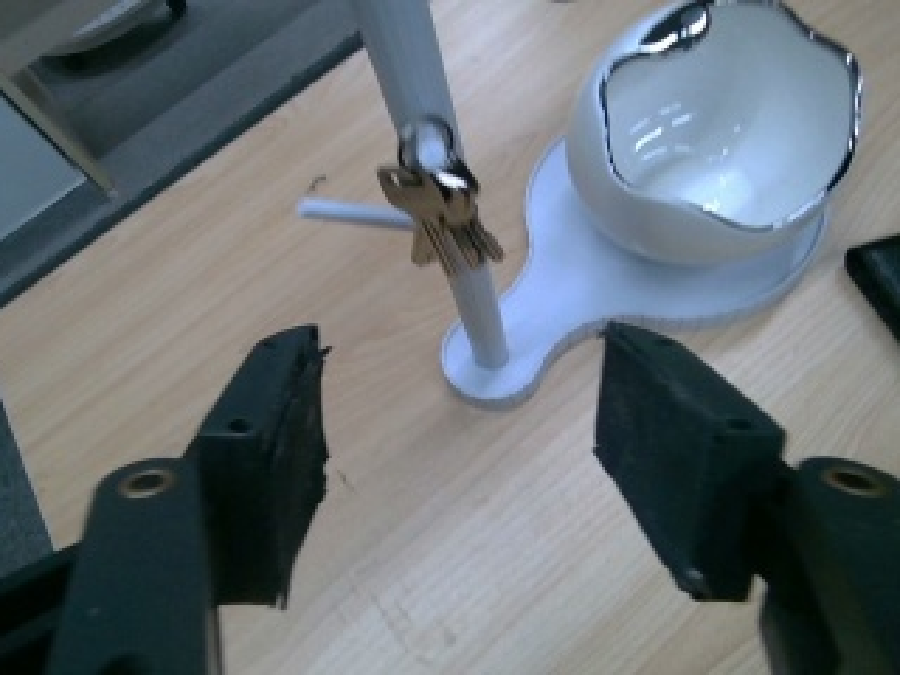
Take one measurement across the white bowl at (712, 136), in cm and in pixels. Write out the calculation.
Actual size ~ 13.4 cm
Edges: (569, 132), (856, 132)
Size in the image = 856 - 569 = 287 px
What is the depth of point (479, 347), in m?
0.32
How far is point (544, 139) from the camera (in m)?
0.43
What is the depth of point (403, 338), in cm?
38.1
